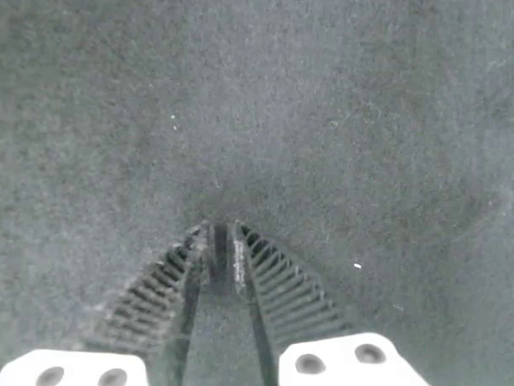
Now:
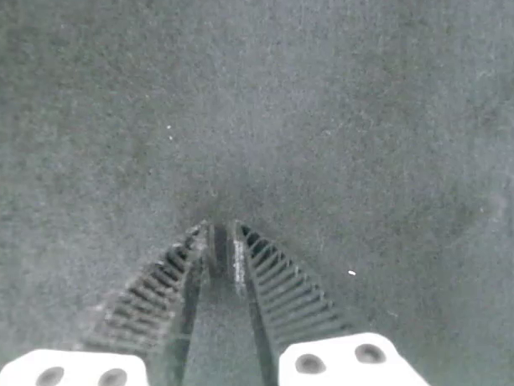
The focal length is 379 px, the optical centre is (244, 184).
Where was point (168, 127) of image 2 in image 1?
[173, 116]
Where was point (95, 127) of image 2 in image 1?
[98, 117]
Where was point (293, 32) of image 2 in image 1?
[301, 19]
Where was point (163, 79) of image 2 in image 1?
[168, 67]
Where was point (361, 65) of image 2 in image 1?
[370, 54]
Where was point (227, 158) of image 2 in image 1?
[232, 148]
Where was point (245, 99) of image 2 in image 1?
[250, 88]
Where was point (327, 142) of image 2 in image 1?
[334, 133]
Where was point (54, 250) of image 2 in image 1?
[57, 241]
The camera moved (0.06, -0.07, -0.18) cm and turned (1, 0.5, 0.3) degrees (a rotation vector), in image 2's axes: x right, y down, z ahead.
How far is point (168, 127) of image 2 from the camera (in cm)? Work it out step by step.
In image 1: (173, 116)
Lens distortion: small
Corrected for the turn = (173, 116) rotated by (-1, -0.5, -0.3) degrees = (169, 123)
Parallax in y = 123 − 127 = -4 px, too small to triangulate
Estimated depth ≈ 12.3 cm
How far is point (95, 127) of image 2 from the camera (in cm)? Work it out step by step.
In image 1: (98, 117)
Lens distortion: small
Corrected for the turn = (98, 117) rotated by (-1, -0.5, -0.3) degrees = (94, 124)
Parallax in y = 124 − 127 = -3 px, too small to triangulate
Estimated depth ≈ 11.9 cm
